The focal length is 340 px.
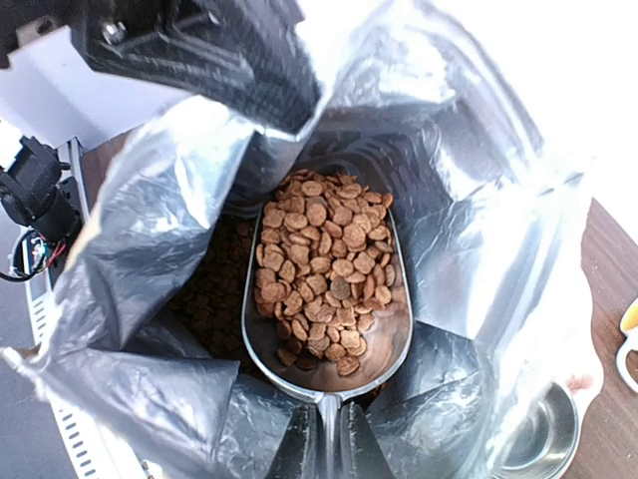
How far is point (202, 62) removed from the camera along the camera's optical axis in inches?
2.97

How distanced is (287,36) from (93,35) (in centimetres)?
6.1

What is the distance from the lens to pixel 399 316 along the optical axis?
0.116 m

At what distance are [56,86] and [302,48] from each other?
1.933ft

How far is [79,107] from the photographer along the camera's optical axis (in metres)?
0.455

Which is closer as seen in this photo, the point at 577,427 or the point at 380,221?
the point at 380,221

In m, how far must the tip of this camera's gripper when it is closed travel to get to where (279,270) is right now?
0.055

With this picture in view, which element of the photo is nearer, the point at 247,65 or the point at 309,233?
the point at 247,65

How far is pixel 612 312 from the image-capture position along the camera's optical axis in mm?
350

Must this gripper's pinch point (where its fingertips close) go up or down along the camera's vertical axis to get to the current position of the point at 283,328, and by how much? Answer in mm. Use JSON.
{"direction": "up", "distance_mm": 22}

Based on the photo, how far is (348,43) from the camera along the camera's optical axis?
7.2 centimetres

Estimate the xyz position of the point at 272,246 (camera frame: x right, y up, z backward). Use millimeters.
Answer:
(-19, -4, -127)

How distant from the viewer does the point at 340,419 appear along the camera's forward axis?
0.264 feet

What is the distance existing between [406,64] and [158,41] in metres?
0.073

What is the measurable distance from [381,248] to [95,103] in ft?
1.941

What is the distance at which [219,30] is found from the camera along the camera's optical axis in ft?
0.232

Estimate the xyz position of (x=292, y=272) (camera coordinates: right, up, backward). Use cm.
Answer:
(-1.1, -1.3, -12.3)

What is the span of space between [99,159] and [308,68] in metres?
0.546

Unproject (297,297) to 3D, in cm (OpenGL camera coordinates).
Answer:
(-0.9, -2.2, -11.9)

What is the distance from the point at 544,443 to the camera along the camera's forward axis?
9.67 inches

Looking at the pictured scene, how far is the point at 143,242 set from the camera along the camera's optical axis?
0.082 meters

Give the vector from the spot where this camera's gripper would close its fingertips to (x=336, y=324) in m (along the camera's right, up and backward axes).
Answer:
(0.003, 0.023, -0.026)

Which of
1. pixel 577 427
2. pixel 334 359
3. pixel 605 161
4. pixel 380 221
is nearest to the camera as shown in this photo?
pixel 334 359

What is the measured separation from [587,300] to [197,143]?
16.51 inches

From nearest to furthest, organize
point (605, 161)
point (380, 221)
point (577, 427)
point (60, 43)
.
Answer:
point (380, 221), point (577, 427), point (60, 43), point (605, 161)

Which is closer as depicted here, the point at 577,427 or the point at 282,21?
the point at 282,21

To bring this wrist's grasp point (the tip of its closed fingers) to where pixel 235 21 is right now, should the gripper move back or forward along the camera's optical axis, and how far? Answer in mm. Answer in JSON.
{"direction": "back", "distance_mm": 29}
